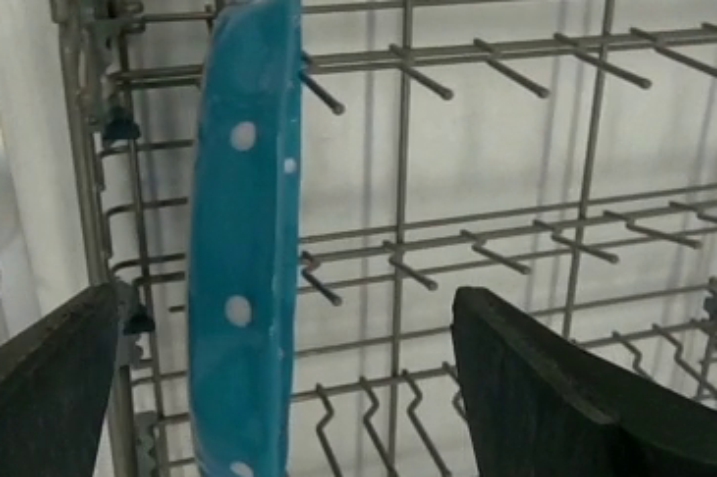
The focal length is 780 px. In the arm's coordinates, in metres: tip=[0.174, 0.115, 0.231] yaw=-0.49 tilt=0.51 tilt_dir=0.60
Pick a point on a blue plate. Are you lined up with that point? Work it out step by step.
Blue plate: at (246, 242)
Spot straight below the gripper: (226, 187)
Error right in the picture ≈ 0.003 m
Error up in the picture ≈ -0.012 m
Picture right, in the arm's axes = (cos(yaw), sin(yaw)) = (cos(-0.49), sin(-0.49)) = (0.882, -0.471)
Picture up, in the arm's axes = (-sin(yaw), cos(yaw)) = (0.471, 0.882)
Move = error right × picture right + error up × picture up = 0.003 × (0.882, -0.471) + (-0.012) × (0.471, 0.882) = (-0.003, -0.012) m
Goal = tip + move = (0.174, 0.115) + (-0.003, -0.012) = (0.171, 0.103) m
Length of the move = √((-0.003)² + (-0.012)²) = 0.012 m
Lined up (within 0.02 m)? 0.012 < 0.02, so yes
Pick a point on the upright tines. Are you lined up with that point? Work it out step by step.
Upright tines: at (327, 89)
Spot straight below the gripper: (226, 187)
Error right in the picture ≈ 0.084 m
Error up in the picture ≈ -0.028 m, ignoring height (the point only appears above the landing spot because of the viewpoint)
Picture right, in the arm's axes = (cos(yaw), sin(yaw)) = (cos(-0.49), sin(-0.49)) = (0.882, -0.471)
Picture up, in the arm's axes = (-sin(yaw), cos(yaw)) = (0.471, 0.882)
Move = error right × picture right + error up × picture up = 0.084 × (0.882, -0.471) + (-0.028) × (0.471, 0.882) = (0.061, -0.064) m
Goal = tip + move = (0.174, 0.115) + (0.061, -0.064) = (0.235, 0.051) m
Length of the move = √(0.061² + (-0.064)²) = 0.088 m
Lined up (within 0.02 m)? 0.088 ≥ 0.02, so no
